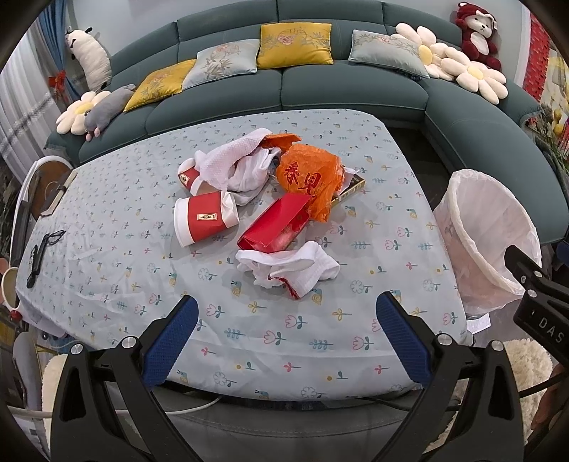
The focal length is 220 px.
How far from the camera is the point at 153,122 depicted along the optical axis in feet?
2.787

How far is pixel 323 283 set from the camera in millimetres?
249

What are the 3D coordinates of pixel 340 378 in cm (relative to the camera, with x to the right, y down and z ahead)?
(5.7, 15.3, 18.4)

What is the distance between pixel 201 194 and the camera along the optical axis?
321 millimetres

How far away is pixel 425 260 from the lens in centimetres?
24.5

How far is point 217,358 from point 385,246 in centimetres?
24.8

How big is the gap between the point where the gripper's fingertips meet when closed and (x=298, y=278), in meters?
0.106

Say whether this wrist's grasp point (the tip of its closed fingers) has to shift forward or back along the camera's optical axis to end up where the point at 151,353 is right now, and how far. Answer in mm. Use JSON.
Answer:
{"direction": "back", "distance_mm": 68}

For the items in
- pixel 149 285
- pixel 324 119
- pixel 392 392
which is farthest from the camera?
pixel 324 119

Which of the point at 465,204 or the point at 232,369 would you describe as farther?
the point at 465,204

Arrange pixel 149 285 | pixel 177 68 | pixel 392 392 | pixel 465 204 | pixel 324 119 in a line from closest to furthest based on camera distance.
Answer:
pixel 392 392 < pixel 149 285 < pixel 465 204 < pixel 324 119 < pixel 177 68

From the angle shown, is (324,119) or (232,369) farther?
(324,119)

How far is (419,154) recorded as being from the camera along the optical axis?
1012 mm

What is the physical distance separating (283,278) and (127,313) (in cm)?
23.8

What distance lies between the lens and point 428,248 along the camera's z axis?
0.833 feet

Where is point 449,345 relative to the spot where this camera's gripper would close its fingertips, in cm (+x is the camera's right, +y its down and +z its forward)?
(6.2, 0.9, -7.4)

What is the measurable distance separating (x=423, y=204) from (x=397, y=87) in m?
0.798

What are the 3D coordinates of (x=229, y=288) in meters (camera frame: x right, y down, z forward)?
(-0.068, 0.071, 0.257)

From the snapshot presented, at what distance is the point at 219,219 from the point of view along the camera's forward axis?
0.286 metres

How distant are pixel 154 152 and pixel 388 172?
55.5 cm

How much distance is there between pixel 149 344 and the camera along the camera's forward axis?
0.065m

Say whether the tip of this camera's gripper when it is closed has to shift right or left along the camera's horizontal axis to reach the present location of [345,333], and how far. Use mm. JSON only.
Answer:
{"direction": "right", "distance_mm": 65}

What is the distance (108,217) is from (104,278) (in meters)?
0.157

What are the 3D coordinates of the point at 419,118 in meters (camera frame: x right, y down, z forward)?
(0.636, -0.534, 0.792)

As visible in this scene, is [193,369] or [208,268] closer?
[193,369]

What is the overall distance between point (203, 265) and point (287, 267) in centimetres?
12.7

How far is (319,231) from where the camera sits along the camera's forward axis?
29.0cm
